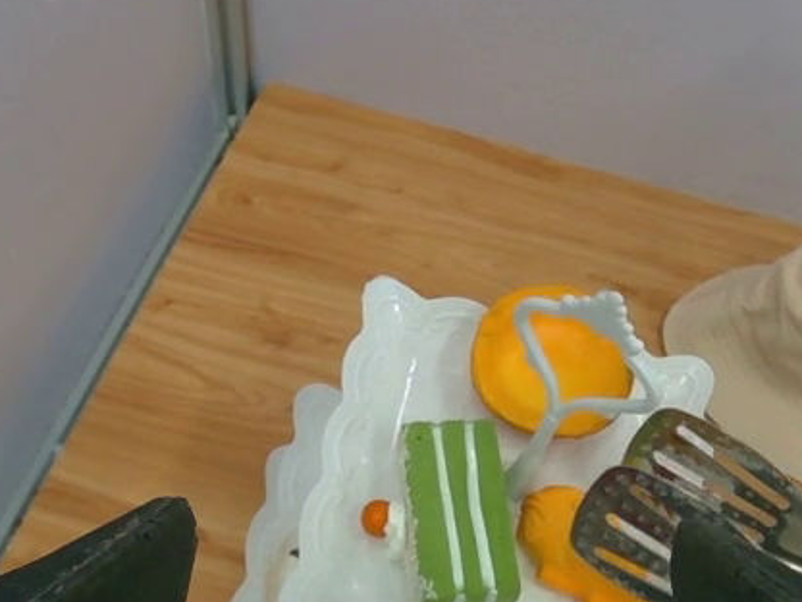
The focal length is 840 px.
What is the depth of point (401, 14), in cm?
69.3
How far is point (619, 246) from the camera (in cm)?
73.1
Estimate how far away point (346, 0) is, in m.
0.695
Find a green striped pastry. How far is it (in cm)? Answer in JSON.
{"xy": [463, 543], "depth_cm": 27.0}
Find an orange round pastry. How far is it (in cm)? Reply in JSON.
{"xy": [587, 361], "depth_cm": 30.8}
